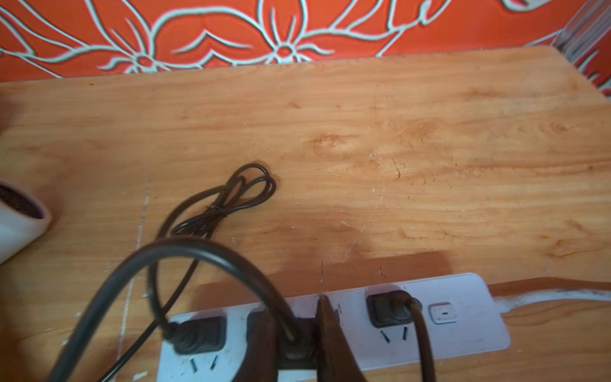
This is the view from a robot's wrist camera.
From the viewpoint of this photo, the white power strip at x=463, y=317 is 15 cm away.
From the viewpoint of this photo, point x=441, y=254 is 19 cm away.
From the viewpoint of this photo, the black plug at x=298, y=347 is 7 cm away.
